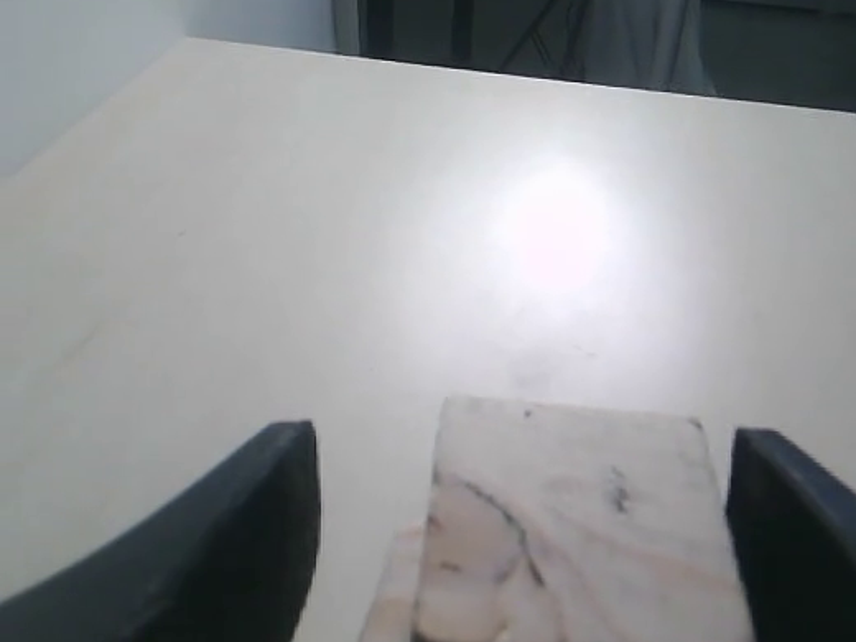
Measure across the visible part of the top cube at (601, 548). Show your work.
True size ≈ 3.9 cm
Edge pixels: (422, 548), (731, 548)
Size in the image = 731 - 422 = 309 px
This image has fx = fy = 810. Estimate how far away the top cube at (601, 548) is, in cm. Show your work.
Distance from the camera = focal length × true size / size in the image = 810 × 3.9 / 309 = 10.2 cm
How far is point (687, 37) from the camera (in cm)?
200.1
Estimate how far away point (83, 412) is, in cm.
41.1
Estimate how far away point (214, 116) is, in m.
0.69
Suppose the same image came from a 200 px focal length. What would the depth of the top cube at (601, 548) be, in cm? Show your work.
Distance from the camera = focal length × true size / size in the image = 200 × 3.9 / 309 = 2.5 cm
